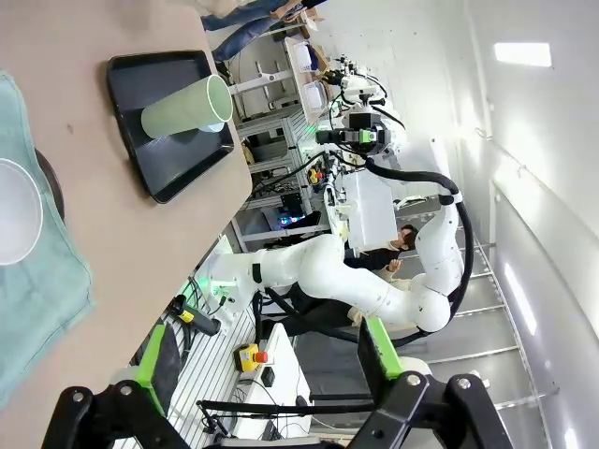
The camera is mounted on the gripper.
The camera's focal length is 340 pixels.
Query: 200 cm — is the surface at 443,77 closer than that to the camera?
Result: Nope.
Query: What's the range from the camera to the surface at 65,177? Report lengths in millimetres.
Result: Around 410 mm.
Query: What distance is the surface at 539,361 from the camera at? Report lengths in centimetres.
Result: Around 230.9 cm.
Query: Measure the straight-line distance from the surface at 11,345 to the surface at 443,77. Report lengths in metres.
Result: Around 5.527 m.
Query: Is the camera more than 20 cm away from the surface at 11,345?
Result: Yep.
